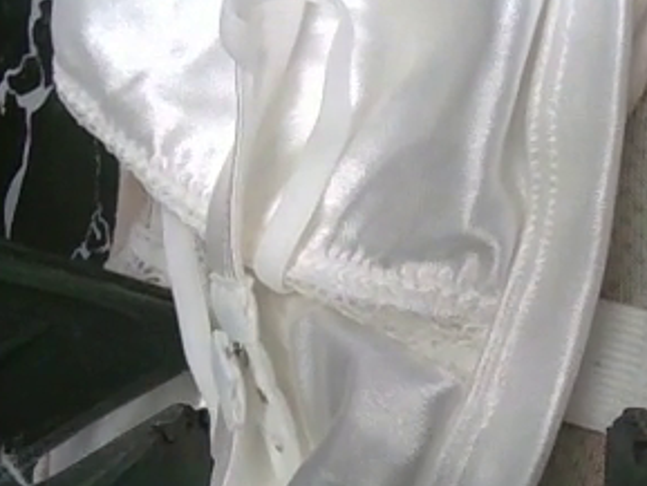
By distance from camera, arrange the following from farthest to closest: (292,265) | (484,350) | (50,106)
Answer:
(50,106) > (292,265) > (484,350)

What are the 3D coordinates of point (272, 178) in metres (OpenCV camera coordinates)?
(-0.009, -0.012, 0.190)

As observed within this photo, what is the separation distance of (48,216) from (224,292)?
0.126 meters

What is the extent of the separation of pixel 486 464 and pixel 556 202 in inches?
1.78

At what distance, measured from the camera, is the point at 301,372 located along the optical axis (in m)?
0.186

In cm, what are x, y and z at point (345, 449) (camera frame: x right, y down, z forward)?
(0.4, 3.8, 17.6)

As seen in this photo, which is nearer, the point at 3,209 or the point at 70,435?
the point at 70,435

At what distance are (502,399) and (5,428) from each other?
109 mm

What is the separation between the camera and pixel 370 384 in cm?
17.4

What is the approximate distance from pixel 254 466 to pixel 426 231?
0.066 m

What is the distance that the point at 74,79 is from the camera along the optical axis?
0.715 ft

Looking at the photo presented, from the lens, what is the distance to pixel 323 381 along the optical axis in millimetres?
182

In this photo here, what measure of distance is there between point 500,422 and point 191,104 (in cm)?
9.2

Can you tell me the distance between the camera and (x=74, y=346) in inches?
8.40

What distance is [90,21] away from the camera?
0.216 m

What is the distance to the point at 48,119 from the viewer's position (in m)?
0.306

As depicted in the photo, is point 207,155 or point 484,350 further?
point 207,155

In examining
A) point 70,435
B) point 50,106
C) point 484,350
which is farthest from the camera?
point 50,106

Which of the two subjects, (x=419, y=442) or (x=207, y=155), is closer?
(x=419, y=442)

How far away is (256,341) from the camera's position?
0.633 feet

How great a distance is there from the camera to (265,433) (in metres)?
0.198

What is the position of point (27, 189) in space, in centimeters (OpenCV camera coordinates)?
(-8.9, -1.6, 31.4)

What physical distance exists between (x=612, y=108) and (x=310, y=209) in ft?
0.192
